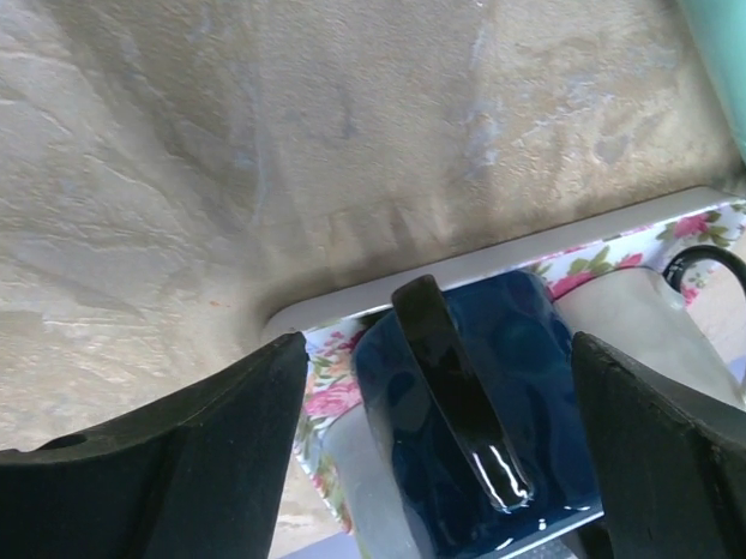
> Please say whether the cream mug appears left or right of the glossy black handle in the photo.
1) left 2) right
2
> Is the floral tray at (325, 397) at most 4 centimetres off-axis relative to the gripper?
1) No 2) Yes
1
